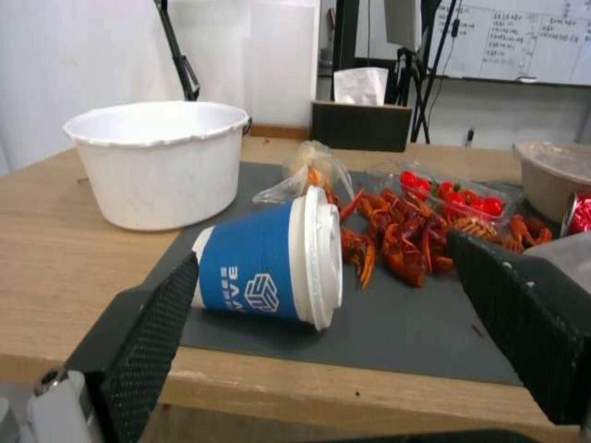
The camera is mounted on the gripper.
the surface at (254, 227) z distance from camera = 0.243 m
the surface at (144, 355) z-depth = 0.081 m
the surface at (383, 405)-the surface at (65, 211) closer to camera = the surface at (383, 405)
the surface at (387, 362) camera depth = 0.230 m
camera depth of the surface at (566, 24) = 2.143 m
